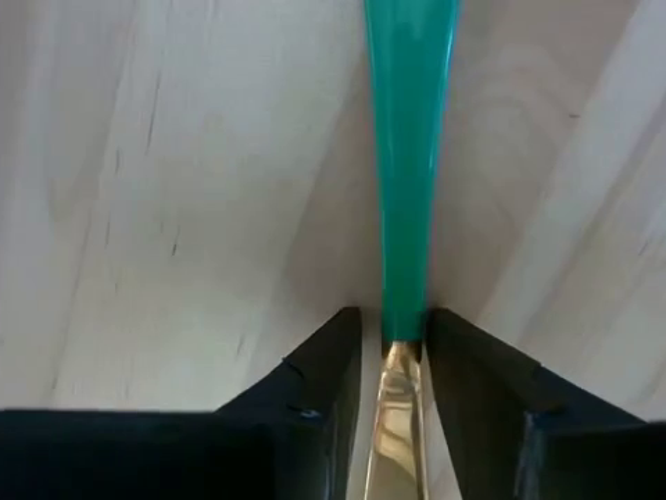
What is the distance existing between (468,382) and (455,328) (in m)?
0.01

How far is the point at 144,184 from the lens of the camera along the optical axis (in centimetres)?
8.9

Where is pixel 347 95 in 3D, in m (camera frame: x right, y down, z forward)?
(0.003, -0.028, 0.080)

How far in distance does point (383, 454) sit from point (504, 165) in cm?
6.9

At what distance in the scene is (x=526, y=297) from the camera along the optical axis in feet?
0.29

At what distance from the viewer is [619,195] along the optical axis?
82 millimetres

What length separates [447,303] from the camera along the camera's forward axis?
9.1 cm

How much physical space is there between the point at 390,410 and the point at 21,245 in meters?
0.09

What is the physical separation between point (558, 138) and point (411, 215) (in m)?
0.03

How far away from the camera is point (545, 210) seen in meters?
0.08

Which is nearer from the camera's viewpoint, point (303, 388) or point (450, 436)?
point (303, 388)

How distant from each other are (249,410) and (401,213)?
0.145 feet

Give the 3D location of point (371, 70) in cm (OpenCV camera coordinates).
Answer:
(0.7, -3.2, 7.9)

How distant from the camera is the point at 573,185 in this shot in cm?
8.2

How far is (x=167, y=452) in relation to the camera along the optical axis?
35 millimetres

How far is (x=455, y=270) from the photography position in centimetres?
8.9

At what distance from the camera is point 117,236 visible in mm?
92

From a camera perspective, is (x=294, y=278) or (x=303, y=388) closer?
(x=303, y=388)

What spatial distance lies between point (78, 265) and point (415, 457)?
3.36 inches

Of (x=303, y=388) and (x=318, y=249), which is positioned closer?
(x=303, y=388)

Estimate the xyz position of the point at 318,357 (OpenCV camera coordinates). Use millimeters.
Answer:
(-3, 19, 78)
